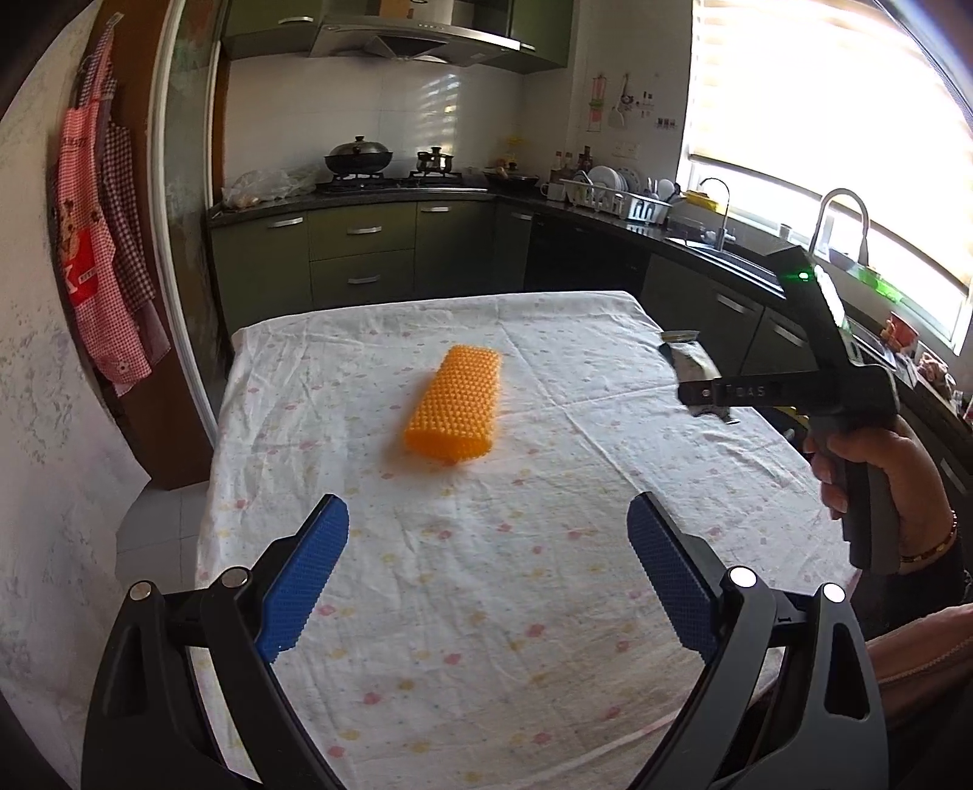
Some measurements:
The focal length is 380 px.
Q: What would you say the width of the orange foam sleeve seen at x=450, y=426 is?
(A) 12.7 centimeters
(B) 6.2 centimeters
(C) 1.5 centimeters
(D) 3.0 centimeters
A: B
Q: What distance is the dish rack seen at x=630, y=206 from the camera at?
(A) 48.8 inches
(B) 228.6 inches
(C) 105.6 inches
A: A
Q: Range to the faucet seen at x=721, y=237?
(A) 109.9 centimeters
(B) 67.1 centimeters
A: A
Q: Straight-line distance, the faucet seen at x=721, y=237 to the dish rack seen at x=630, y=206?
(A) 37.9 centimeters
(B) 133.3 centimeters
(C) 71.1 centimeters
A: A
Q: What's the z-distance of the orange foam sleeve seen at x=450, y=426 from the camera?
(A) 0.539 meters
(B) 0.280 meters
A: B
